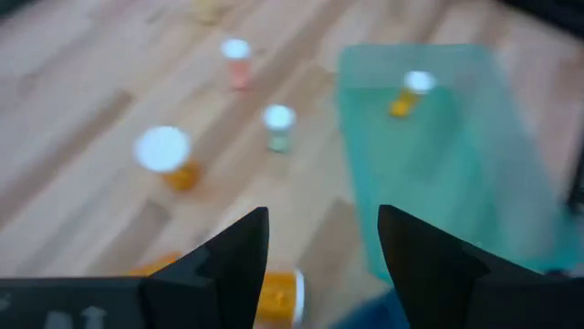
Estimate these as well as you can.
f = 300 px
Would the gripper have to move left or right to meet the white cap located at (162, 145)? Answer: Left
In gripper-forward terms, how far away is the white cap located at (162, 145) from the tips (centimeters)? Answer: 16.3 centimeters
